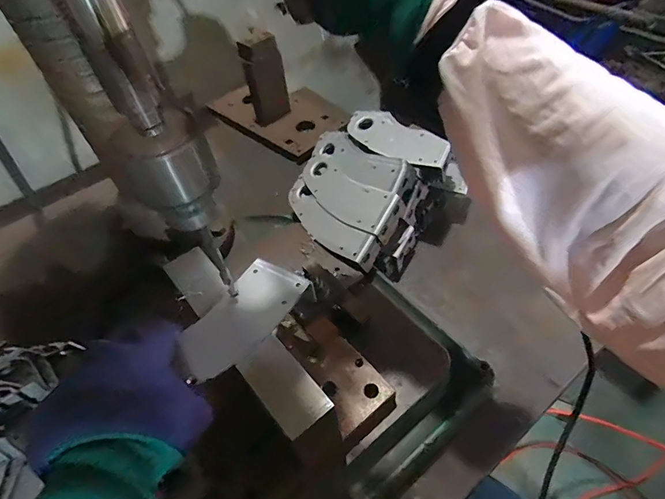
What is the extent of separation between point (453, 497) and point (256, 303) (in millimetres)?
294

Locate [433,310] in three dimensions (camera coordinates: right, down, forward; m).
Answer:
(0.140, 0.085, 0.562)

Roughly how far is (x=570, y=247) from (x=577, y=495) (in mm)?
1122

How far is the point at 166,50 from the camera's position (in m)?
1.10

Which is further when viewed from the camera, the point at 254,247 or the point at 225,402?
the point at 254,247

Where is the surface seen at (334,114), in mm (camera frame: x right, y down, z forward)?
(5, -281, 876)

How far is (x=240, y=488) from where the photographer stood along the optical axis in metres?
0.39

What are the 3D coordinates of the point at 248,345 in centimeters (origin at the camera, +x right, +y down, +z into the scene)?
(-6.9, 8.0, 34.0)

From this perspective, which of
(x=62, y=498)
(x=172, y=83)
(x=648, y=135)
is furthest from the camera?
(x=172, y=83)

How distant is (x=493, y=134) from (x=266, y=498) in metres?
0.38

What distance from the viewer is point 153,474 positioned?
257mm

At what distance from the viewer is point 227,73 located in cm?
118.9

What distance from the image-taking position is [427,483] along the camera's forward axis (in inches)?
16.82

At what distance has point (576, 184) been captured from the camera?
23.4 cm

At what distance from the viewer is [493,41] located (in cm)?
23.5

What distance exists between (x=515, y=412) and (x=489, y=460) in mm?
62

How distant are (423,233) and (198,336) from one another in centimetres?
40.0

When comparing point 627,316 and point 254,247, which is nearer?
point 627,316

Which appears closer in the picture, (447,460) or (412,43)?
(412,43)

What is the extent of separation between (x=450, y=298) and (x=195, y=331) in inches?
13.93

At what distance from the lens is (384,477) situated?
1.351ft

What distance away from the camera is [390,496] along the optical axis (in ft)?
1.38

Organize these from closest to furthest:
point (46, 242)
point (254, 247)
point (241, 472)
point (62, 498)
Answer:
point (62, 498) < point (241, 472) < point (254, 247) < point (46, 242)
